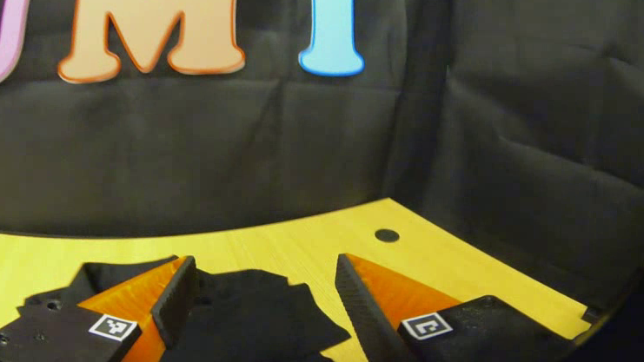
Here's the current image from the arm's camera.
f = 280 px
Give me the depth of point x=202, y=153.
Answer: That's 48cm.
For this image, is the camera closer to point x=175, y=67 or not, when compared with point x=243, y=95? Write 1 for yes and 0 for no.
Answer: 1
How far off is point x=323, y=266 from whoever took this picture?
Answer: The depth is 45cm.
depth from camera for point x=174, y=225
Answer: Somewhere near 49cm.
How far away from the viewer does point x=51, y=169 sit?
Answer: Estimated at 32cm.
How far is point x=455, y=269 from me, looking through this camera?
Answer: 44cm, roughly.
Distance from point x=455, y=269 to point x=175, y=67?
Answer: That's roughly 65cm.
